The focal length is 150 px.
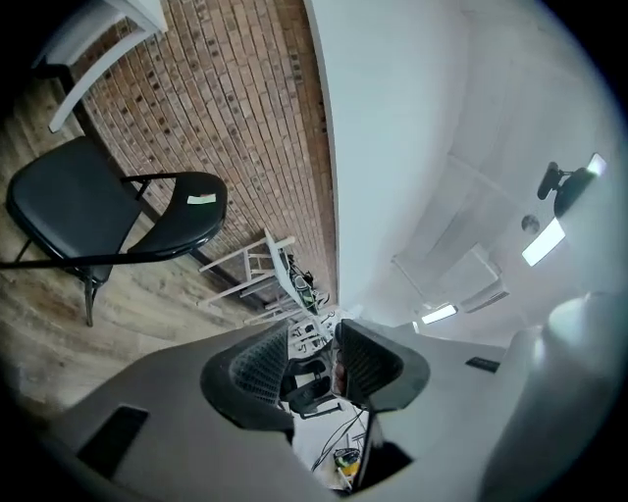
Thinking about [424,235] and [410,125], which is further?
[424,235]

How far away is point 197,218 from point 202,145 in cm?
72.4

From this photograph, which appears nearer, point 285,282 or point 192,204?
point 192,204

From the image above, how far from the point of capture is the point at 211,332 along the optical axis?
3.061 ft

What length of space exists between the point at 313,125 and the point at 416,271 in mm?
3040

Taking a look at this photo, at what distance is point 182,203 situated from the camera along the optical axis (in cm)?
29.3

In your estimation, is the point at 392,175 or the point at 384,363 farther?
the point at 392,175

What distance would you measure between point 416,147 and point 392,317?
402.3cm

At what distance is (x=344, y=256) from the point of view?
6.368 feet

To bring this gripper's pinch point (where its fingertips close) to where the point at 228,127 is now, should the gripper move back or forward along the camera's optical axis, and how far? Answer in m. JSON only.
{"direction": "forward", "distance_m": 0.522}

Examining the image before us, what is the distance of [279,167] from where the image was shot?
93.3 cm

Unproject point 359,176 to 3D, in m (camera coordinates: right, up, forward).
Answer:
(0.386, 0.571, 1.091)

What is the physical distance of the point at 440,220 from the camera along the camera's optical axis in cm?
175.1

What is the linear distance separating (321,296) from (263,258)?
1.599 metres

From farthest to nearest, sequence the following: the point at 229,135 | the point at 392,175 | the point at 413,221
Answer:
the point at 413,221, the point at 392,175, the point at 229,135

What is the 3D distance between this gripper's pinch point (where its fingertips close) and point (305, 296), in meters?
1.402

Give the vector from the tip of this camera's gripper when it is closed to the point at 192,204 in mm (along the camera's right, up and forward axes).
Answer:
(-302, 163, 195)

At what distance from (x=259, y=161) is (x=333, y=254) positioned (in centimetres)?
149.1

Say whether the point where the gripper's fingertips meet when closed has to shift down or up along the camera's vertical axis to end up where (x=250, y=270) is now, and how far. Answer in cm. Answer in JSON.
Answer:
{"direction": "down", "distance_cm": 10.9}

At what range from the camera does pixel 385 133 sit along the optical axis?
865mm

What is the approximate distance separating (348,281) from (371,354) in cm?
283.8

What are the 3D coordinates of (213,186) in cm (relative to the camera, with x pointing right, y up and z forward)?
(-29.4, 18.6, 38.3)

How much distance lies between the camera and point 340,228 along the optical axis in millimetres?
1472

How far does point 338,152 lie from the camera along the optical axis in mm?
872

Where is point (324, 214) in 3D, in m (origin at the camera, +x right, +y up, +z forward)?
(0.128, 0.334, 1.431)

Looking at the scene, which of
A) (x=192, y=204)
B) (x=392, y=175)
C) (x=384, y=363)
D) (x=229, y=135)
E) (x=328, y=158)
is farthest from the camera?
(x=392, y=175)

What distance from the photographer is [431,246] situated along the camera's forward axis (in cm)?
208.6
